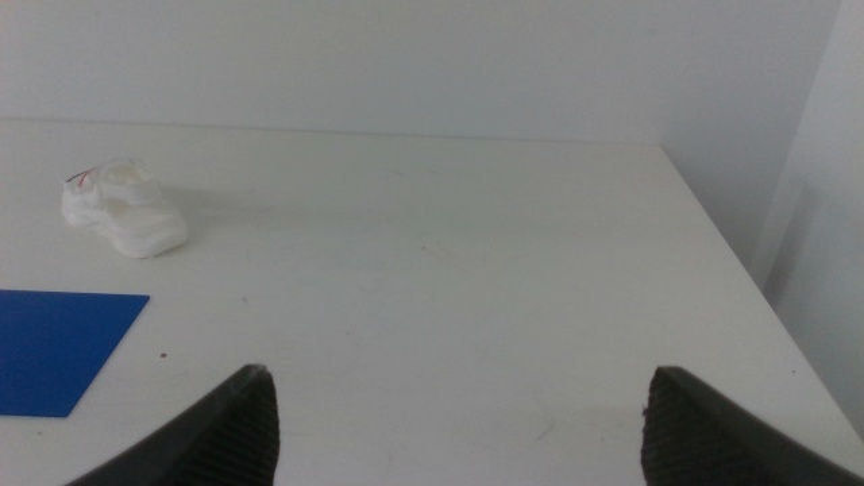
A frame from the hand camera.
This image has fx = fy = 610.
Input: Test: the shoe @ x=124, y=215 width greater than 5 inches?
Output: no
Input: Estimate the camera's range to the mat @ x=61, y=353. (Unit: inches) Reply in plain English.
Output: I'd estimate 13.5 inches.
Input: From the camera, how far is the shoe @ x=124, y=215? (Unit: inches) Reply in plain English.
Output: The shoe @ x=124, y=215 sits about 17.3 inches away.
